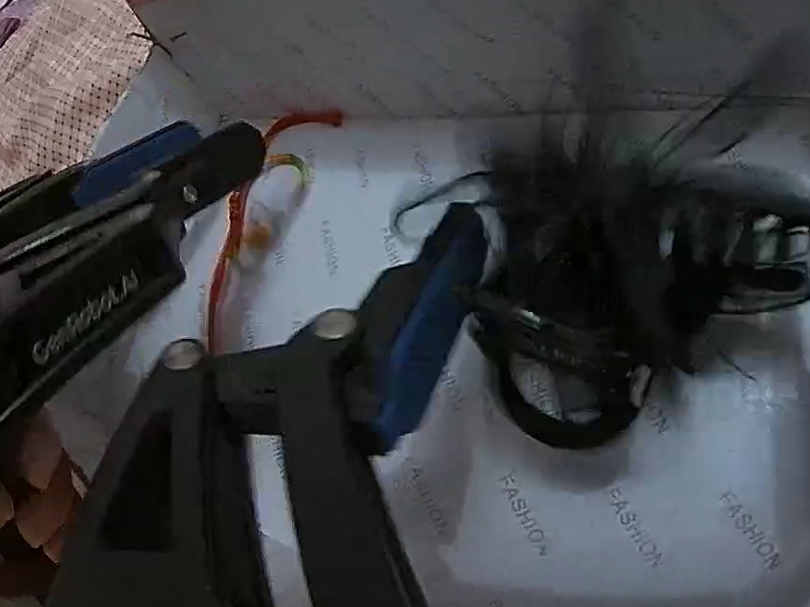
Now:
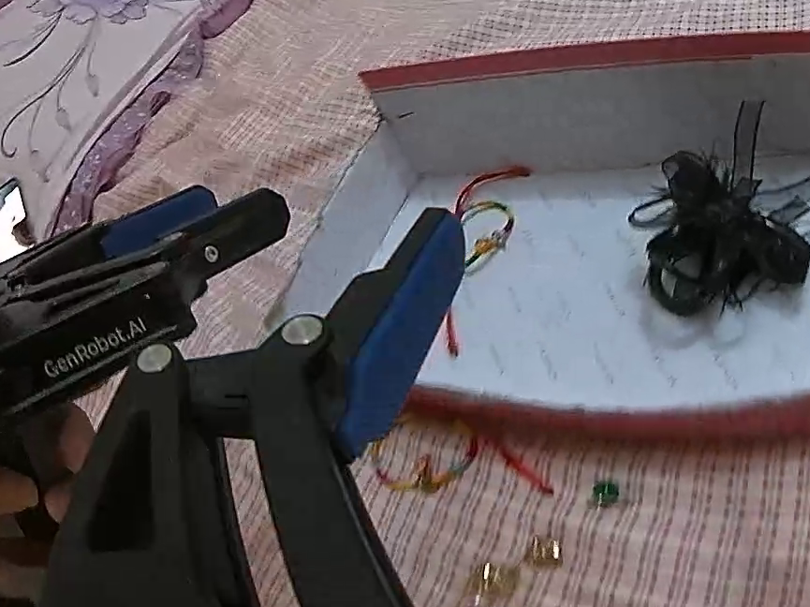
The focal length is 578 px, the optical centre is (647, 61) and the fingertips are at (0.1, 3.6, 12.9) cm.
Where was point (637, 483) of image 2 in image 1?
out of view
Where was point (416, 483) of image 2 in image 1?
out of view
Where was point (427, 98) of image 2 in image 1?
[219, 5]
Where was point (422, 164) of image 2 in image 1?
[222, 102]
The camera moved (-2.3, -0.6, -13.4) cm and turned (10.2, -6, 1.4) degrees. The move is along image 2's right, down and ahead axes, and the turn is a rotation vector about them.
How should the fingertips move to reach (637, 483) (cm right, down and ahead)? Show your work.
In image 1: out of view, so can't triangulate
Estimated depth ≈ 17.2 cm
Right of the camera ≈ -0.4 cm
Down from the camera ≈ 15.6 cm
From the fingertips = (right, down, depth) - fingertips = (-0.4, 15.6, 17.2) - (0.1, 3.6, 12.9) = (-0.5, 12.0, 4.3) cm
Between the fingers? no
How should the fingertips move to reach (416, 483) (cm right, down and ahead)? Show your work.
In image 1: out of view, so can't triangulate
Estimated depth ≈ 17.9 cm
Right of the camera ≈ -9.7 cm
Down from the camera ≈ 17.7 cm
From the fingertips = (right, down, depth) - fingertips = (-9.7, 17.7, 17.9) - (0.1, 3.6, 12.9) = (-9.8, 14.1, 5.0) cm
Between the fingers? no
